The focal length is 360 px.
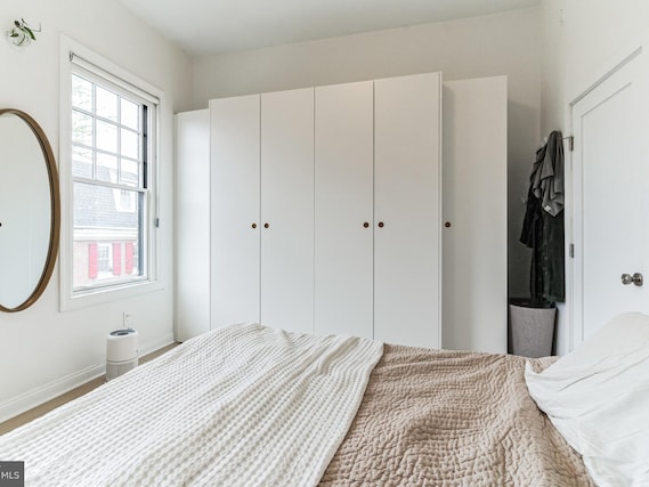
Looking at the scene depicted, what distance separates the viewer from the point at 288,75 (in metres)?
3.48

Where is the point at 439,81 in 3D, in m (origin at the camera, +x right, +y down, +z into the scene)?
(0.82, -1.16, 2.65)

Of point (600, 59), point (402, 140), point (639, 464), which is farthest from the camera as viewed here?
point (402, 140)

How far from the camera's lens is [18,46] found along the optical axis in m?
2.08

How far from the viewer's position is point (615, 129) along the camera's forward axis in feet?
6.23

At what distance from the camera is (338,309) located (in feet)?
9.60

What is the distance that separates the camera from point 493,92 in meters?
2.65

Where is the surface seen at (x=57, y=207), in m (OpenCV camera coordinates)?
(-1.75, -0.24, 2.31)

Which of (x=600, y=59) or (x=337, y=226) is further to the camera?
(x=337, y=226)

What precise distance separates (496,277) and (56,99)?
326cm

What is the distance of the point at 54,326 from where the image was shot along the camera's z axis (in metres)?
2.34

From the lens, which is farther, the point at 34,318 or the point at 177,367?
the point at 34,318

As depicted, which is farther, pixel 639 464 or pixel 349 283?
pixel 349 283

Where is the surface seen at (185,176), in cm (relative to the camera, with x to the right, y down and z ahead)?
(-132, -64, 340)

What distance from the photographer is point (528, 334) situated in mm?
2622

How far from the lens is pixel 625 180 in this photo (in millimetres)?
1819

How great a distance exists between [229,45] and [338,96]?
141 cm

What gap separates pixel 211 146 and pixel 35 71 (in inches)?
50.8

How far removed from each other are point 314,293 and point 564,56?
7.88ft

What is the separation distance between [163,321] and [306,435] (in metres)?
2.89

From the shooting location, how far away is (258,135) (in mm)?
3050

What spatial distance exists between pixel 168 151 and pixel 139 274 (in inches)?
46.2

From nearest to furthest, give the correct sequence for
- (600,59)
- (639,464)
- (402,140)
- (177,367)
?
1. (639,464)
2. (177,367)
3. (600,59)
4. (402,140)
